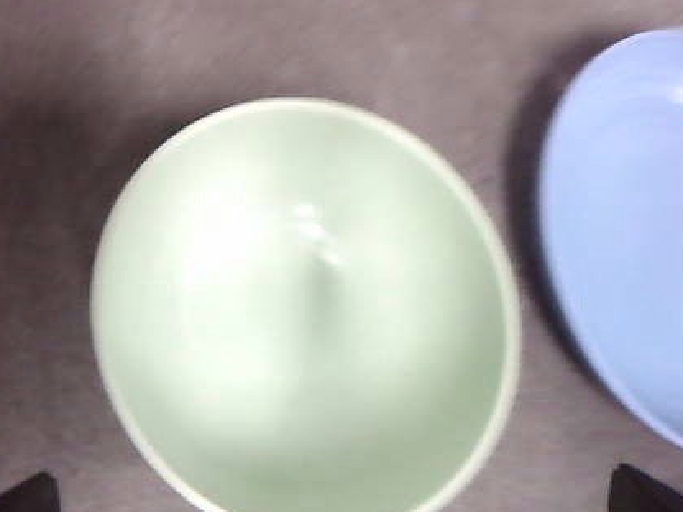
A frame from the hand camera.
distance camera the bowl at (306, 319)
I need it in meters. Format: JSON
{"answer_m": 0.276}
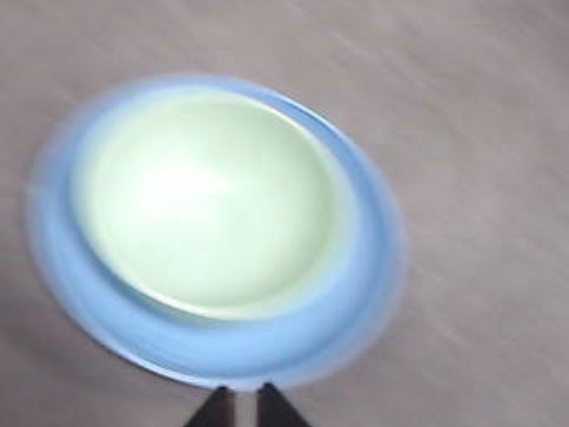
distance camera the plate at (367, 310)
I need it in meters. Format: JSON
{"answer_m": 0.426}
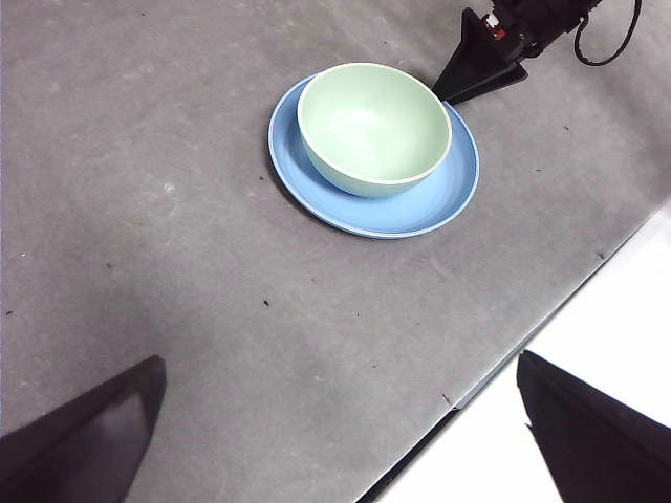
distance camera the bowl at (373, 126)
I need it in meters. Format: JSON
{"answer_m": 0.482}
